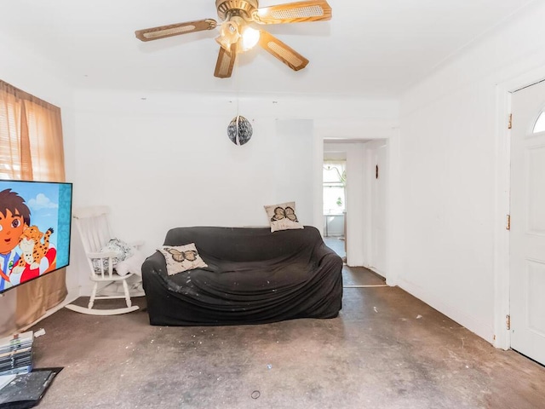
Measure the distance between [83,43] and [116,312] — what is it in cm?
250

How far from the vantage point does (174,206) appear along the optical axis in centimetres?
369

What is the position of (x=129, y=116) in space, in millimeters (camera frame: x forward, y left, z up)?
(3590, 1772, 1095)

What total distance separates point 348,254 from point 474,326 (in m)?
2.29

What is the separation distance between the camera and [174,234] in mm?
3336

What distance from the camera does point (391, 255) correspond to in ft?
12.5

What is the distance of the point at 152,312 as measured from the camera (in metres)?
2.68

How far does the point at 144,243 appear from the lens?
11.9 feet

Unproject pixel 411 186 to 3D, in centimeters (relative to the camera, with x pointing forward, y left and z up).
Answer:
(350, -169, 22)

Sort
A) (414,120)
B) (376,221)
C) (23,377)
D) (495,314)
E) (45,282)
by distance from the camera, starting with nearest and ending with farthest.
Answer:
1. (23,377)
2. (495,314)
3. (45,282)
4. (414,120)
5. (376,221)

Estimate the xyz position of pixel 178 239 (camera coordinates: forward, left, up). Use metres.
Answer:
(3.30, 1.08, -0.40)

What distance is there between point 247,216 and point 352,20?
2.43m

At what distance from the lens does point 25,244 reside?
206 centimetres

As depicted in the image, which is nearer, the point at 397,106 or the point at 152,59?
the point at 152,59

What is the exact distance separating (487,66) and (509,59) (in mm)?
207

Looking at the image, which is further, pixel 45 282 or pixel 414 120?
pixel 414 120

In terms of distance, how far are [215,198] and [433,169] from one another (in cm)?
256

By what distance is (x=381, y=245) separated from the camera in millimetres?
4086

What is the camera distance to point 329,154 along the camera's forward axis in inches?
253

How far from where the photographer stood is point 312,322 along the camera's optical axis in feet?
8.94

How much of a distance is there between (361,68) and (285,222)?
186 centimetres

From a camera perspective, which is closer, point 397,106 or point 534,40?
point 534,40

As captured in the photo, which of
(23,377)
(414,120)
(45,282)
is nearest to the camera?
(23,377)
